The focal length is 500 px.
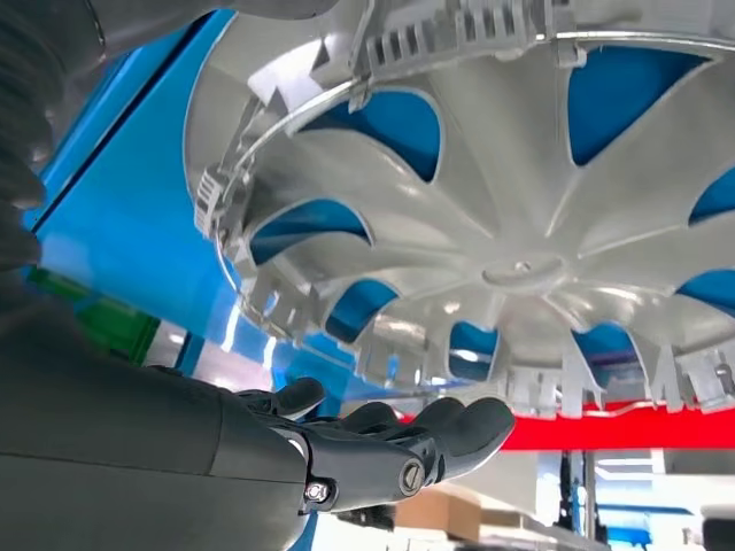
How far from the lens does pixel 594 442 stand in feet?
1.46

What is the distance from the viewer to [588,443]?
448 millimetres

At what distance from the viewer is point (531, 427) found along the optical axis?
1.627ft

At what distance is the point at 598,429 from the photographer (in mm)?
445

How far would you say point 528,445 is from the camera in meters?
0.49

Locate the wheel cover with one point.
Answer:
[533,230]
